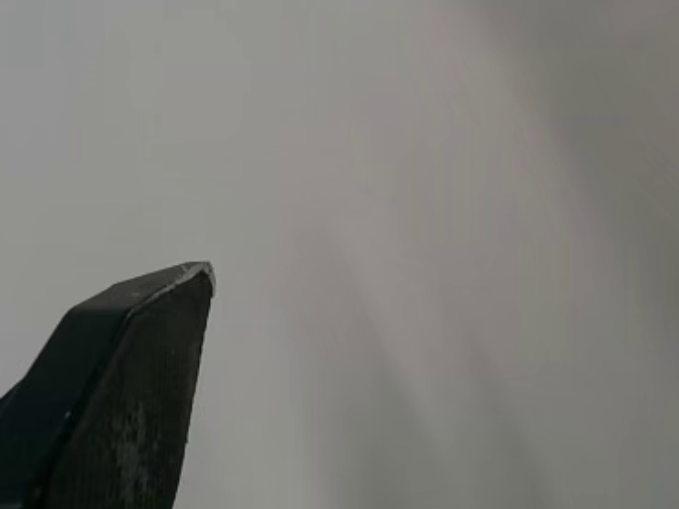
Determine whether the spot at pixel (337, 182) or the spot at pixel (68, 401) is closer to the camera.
the spot at pixel (68, 401)
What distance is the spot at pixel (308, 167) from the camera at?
19.6cm
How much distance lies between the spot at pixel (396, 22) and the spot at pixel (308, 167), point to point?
5.3cm
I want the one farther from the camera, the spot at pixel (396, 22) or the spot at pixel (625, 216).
the spot at pixel (396, 22)
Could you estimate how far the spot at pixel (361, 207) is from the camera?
18.7cm
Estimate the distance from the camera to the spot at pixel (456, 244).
17.7cm
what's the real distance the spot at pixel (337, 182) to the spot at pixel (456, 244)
3.7cm
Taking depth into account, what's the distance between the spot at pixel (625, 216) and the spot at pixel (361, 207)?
6.6cm
